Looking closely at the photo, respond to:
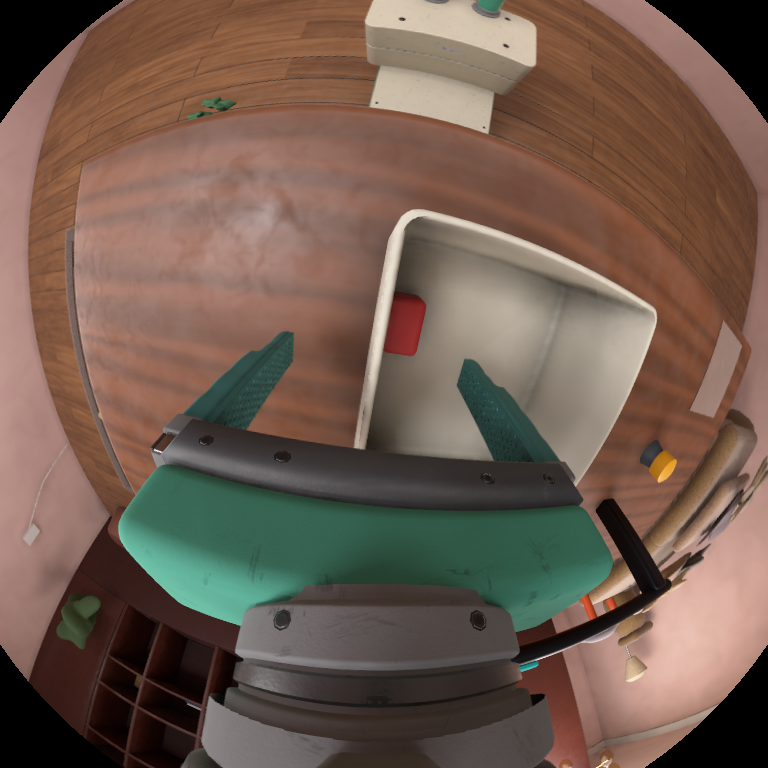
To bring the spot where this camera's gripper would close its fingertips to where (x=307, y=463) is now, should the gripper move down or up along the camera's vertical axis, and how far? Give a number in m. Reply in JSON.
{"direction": "down", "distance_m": 0.039}

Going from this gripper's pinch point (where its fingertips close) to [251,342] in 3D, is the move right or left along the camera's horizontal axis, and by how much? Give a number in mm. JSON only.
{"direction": "left", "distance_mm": 124}

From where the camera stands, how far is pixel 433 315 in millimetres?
237

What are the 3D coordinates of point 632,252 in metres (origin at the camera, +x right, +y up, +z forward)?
(0.281, 0.149, 0.202)

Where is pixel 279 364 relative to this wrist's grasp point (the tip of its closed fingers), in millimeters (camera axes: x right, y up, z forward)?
(-63, -6, -37)

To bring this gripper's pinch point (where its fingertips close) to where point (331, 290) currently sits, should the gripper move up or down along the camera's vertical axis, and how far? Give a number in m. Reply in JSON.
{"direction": "up", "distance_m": 0.062}

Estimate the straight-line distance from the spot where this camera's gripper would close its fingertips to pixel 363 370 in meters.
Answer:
0.059

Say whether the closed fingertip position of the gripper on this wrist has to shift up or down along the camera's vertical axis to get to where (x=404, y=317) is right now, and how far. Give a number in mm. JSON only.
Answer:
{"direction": "up", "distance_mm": 30}

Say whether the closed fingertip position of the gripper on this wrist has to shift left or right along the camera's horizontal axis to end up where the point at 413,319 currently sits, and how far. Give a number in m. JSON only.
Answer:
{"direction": "right", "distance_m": 0.026}

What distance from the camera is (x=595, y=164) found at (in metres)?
0.688

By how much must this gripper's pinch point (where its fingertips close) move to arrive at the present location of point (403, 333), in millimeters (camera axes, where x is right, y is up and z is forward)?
(19, 19, -2)

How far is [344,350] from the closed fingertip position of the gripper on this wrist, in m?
0.058

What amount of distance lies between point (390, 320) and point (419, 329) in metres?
0.023

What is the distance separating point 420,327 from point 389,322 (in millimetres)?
24

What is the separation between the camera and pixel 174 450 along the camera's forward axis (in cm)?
6.1

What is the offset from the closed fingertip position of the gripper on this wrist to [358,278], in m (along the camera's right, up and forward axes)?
(-0.017, 0.071, 0.018)

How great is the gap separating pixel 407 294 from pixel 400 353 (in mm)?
48

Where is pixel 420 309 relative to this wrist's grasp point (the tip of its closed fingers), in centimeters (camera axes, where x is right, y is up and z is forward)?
(3.1, 3.6, -1.0)

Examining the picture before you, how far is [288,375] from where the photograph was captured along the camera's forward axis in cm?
26.4

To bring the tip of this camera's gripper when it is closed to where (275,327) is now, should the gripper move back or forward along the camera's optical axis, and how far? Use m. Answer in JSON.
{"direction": "forward", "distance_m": 0.035}
